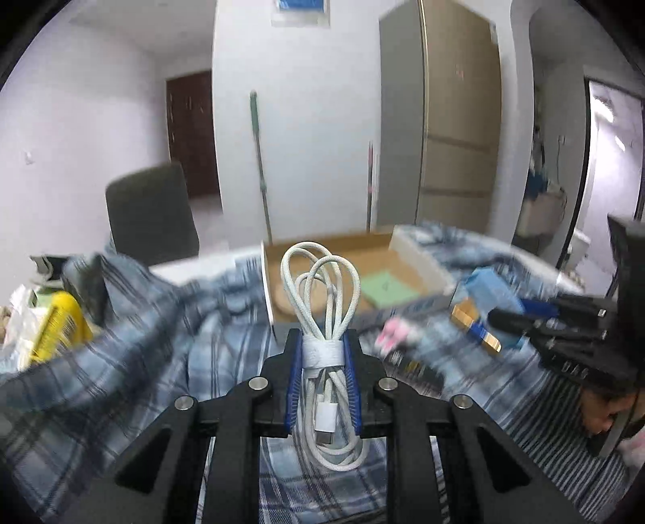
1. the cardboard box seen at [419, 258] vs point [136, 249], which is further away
Point [136, 249].
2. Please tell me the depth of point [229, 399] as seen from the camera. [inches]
2.7 inches.
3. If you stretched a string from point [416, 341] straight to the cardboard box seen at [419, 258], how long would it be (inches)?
6.6 inches.
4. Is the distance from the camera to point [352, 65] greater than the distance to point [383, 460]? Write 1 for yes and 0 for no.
1
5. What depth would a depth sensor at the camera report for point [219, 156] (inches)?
46.4 inches.
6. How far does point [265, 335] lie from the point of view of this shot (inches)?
11.3 inches.
